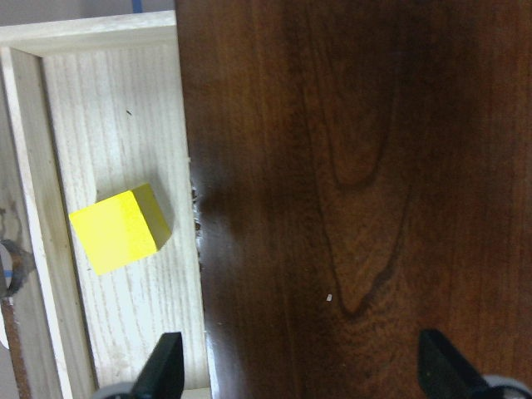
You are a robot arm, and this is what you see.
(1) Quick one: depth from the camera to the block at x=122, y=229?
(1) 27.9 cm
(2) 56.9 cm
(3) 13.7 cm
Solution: (1) 27.9 cm
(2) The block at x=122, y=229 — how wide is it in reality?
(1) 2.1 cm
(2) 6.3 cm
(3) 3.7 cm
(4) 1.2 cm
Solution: (2) 6.3 cm
